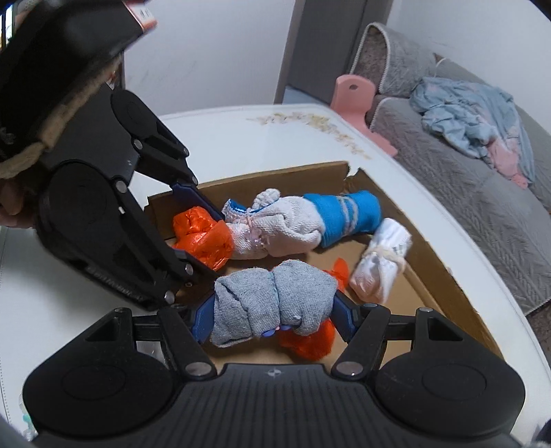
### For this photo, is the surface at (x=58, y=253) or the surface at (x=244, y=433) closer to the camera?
the surface at (x=244, y=433)

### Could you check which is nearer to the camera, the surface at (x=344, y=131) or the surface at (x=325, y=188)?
the surface at (x=325, y=188)

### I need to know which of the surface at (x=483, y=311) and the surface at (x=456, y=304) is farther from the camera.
the surface at (x=483, y=311)

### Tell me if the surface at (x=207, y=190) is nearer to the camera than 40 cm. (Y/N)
Y

